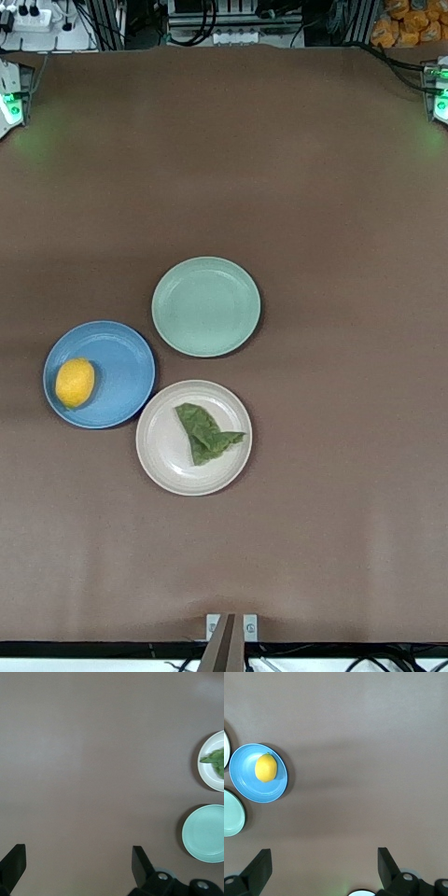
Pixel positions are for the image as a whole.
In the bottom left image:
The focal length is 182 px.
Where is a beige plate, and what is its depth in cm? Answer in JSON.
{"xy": [209, 773], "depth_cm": 58.5}
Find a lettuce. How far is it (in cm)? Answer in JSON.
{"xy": [221, 762], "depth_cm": 57.1}
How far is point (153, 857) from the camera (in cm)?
64.0
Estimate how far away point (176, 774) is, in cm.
60.4
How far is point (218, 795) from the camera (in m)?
0.600
